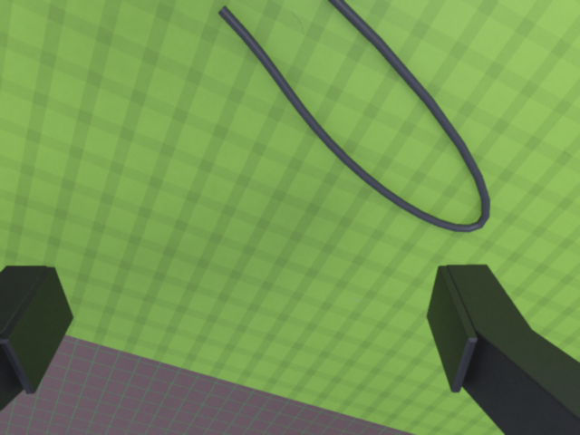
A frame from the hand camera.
What is the Euclidean distance between point [412, 308] and point [262, 183], in cm? Reply in plain English. -> ~12.6 centimeters
Based on this photo, what's the distance between point [109, 145] and point [558, 4], in cm? Reply in plain English. -> I get 20.6 centimeters.
How far is point [372, 211] to point [114, 354], in cm? Reply in plain English. -> Around 114.2 centimeters.
